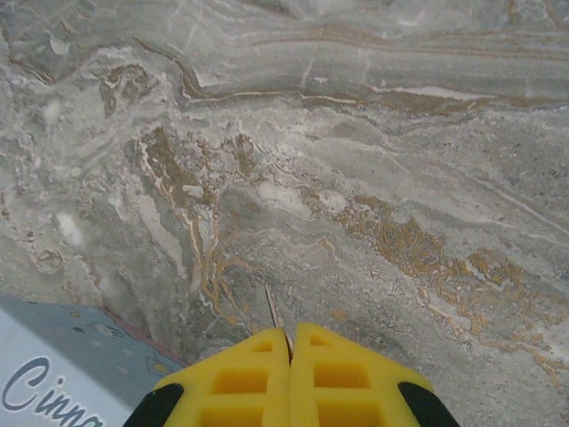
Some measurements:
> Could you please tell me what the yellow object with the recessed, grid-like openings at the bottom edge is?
The gripper's jaws
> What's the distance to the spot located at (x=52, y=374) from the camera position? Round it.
around 13 centimetres
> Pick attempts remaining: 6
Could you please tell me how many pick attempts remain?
There are 6 pick attempts remaining.
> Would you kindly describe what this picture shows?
A yellow gripper points at a thin, metallic-looking object on a grey and brown veined stone-look surface, with a pale blue printed item in the lower left corner.
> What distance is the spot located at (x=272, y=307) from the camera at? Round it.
around 20 centimetres
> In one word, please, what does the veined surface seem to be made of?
Marble
